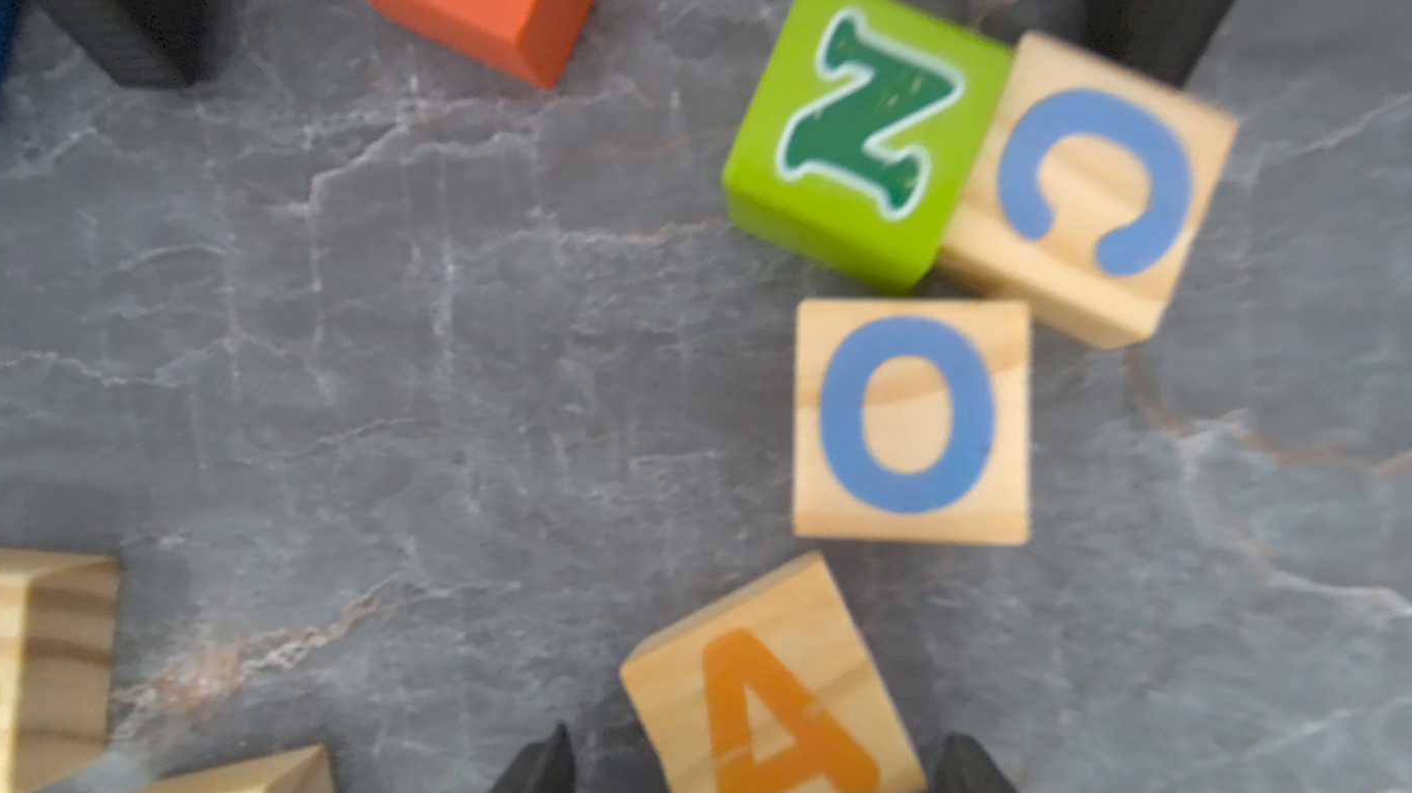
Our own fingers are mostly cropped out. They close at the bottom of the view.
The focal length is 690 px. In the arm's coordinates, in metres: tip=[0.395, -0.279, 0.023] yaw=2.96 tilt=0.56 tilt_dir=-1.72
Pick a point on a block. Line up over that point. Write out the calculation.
Block: at (770, 721)
Where the gripper would land: (732, 781)
Gap right in the image ≈ 0.005 m
Gap up in the image ≈ 0.010 m
Image right, in the arm's axes = (cos(yaw), sin(yaw)) = (cos(2.96), sin(2.96)) = (-0.984, 0.181)
Image up, in the arm's axes = (-sin(yaw), cos(yaw)) = (-0.181, -0.984)
Move = gap right × image right + gap up × image up = 0.005 × (-0.984, 0.181) + 0.010 × (-0.181, -0.984) = (-0.007, -0.009) m
Target = tip + move = (0.395, -0.279) + (-0.007, -0.009) = (0.388, -0.288) m
Distance to move = √((-0.007)² + (-0.009)²) = 0.011 m
Lined up before moving (within 0.02 m)? 0.011 < 0.02, so yes
